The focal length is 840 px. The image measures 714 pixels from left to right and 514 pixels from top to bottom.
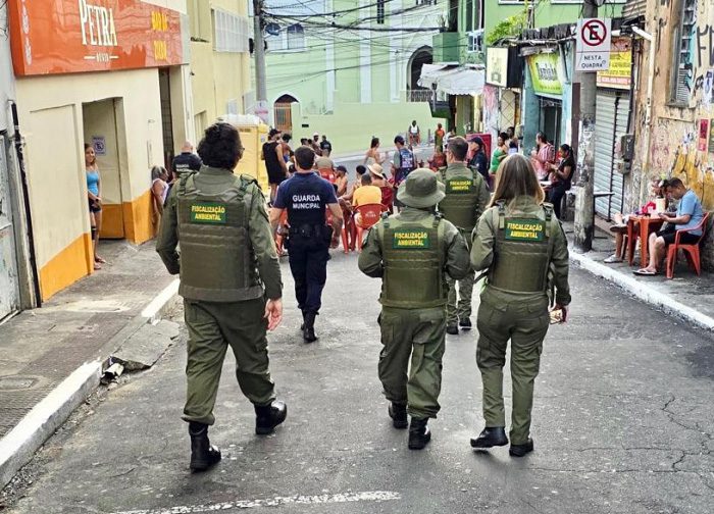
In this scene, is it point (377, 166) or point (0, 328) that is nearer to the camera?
point (0, 328)

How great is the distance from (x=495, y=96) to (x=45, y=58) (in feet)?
61.0

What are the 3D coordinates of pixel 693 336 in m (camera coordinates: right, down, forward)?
(3.20, 0.75, 8.01)

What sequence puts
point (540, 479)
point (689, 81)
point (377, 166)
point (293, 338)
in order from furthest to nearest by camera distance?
1. point (377, 166)
2. point (689, 81)
3. point (293, 338)
4. point (540, 479)

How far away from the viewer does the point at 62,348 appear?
7.62 metres

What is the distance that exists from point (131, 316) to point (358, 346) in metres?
2.59

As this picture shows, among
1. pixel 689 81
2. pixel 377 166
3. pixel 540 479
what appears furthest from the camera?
pixel 377 166

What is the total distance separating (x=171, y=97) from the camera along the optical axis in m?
17.0

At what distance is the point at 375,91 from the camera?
162 ft

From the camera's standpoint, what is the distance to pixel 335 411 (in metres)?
5.98

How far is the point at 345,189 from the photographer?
15.8 meters

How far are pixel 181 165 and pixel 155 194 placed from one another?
8.55ft

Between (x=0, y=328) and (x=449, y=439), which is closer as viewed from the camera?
(x=449, y=439)

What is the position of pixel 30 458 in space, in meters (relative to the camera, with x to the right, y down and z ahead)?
(-2.11, 1.30, 5.44)

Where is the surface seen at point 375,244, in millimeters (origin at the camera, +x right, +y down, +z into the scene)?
(119, -80, 5289)

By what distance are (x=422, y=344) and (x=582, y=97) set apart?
812cm

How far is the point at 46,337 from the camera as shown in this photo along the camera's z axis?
26.2 feet

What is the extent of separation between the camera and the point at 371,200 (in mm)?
13477

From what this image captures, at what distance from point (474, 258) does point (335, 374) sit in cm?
219

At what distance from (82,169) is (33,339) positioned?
3.56 meters

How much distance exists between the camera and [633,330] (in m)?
8.22

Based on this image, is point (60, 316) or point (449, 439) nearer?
point (449, 439)

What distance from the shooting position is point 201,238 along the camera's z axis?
200 inches
